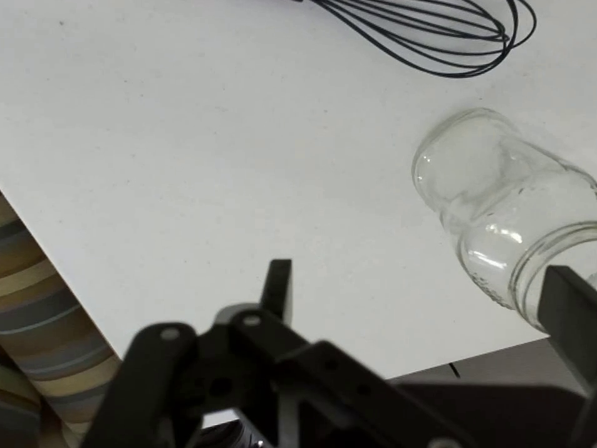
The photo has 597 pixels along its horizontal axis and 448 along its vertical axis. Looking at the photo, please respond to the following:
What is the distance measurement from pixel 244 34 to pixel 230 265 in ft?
0.613

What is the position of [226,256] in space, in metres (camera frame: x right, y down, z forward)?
(-0.060, 0.028, 0.396)

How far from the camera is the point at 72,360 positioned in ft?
1.667

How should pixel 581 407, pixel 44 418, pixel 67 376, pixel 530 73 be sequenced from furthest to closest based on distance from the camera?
pixel 44 418 > pixel 67 376 > pixel 530 73 > pixel 581 407

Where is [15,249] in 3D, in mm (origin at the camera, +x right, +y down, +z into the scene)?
(-261, 24, 450)

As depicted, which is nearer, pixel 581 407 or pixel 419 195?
pixel 581 407

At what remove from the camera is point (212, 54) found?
31.6 cm

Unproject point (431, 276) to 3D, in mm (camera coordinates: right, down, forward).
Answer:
(121, 47, 407)

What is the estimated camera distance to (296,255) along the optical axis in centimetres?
39.6

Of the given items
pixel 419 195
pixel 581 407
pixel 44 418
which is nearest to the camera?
pixel 581 407

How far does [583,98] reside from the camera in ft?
1.082

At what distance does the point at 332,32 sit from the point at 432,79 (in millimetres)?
78

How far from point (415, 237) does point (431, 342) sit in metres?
0.127

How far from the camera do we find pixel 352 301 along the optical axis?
42.1cm

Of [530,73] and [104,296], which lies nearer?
[530,73]

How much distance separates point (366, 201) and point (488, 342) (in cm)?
21.1

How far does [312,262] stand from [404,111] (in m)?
0.149

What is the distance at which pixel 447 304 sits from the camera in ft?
1.395

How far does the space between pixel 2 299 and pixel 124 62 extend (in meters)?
0.289

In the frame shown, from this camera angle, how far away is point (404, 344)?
0.450 metres

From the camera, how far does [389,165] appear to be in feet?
1.164

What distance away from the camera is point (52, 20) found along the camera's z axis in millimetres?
307

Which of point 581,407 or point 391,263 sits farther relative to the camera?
point 391,263
